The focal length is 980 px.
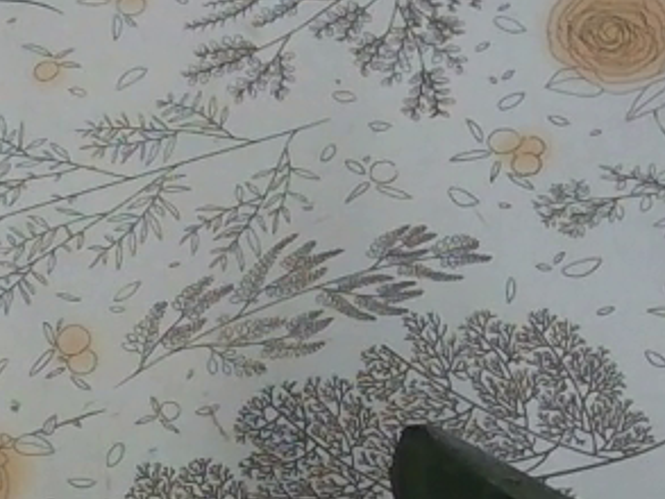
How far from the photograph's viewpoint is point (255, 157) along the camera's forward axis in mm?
311

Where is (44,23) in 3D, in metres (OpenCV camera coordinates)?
(-0.099, -0.078, 0.332)

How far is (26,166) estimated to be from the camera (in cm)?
30.8

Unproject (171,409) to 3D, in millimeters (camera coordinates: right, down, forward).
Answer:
(-46, 46, 276)

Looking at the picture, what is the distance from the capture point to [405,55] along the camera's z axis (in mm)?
327

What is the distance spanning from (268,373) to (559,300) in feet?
0.27

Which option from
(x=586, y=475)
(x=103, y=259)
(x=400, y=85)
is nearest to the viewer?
(x=586, y=475)

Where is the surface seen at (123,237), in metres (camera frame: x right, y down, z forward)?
(-0.064, -0.004, 0.299)

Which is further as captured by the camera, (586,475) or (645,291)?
(645,291)

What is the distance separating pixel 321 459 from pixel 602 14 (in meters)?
0.17

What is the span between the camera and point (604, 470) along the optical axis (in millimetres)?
274

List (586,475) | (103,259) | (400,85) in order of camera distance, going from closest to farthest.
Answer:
1. (586,475)
2. (103,259)
3. (400,85)

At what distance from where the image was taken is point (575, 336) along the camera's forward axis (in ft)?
0.95

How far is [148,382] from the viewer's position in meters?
0.28

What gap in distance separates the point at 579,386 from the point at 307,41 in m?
0.14

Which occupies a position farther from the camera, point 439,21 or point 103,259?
point 439,21

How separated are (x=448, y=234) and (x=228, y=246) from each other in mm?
64

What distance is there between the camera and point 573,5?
13.19 inches

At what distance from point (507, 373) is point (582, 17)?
0.12 metres

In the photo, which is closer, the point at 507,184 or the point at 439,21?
the point at 507,184

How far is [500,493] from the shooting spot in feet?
0.38

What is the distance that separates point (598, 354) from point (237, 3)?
160 mm

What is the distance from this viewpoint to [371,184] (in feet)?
1.01
